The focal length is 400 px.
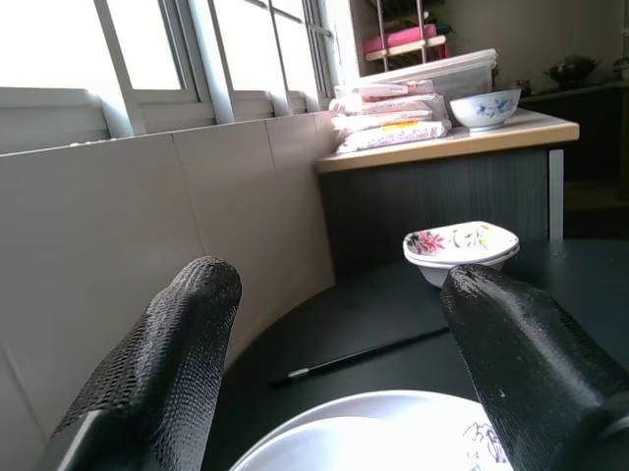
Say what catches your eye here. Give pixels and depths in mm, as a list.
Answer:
- chopstick (360,357): 404 mm
- plate (394,438): 230 mm

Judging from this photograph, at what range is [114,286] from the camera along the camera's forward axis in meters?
0.311

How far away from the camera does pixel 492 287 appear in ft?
0.262

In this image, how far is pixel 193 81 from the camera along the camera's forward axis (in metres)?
0.575

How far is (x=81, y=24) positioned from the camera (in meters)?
0.377

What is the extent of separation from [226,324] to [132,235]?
27.5cm

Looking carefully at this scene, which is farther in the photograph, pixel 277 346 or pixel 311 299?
pixel 311 299

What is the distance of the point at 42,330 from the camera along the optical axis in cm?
25.7

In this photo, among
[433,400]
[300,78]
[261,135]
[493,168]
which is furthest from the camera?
[300,78]

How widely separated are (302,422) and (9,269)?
0.693 ft

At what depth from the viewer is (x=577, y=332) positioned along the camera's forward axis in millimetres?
64

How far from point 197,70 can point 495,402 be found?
60.8cm

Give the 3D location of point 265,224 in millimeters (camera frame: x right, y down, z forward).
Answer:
(-72, -15, 550)

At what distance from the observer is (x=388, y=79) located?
89.0cm

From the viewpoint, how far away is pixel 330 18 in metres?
1.064

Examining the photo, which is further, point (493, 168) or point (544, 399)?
point (493, 168)

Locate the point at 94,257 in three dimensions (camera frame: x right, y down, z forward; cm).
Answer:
(-16.7, 1.7, 29.6)

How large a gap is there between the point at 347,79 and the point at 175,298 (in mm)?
1124
